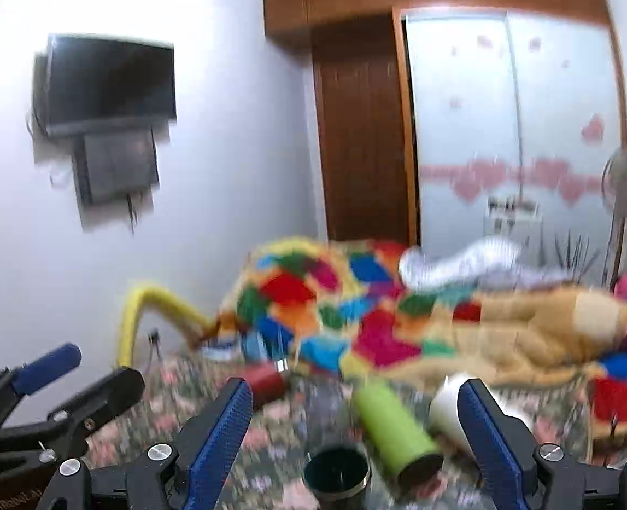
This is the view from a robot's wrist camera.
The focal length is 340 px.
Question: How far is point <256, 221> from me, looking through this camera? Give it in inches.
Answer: Maybe 93.9 inches.

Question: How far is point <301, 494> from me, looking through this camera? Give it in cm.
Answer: 35.6 centimetres from the camera.

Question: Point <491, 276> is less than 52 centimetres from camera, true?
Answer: no

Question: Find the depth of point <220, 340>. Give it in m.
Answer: 1.023 metres, roughly.

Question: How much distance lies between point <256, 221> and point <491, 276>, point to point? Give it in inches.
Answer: Around 69.9 inches.

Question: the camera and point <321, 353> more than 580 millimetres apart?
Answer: yes

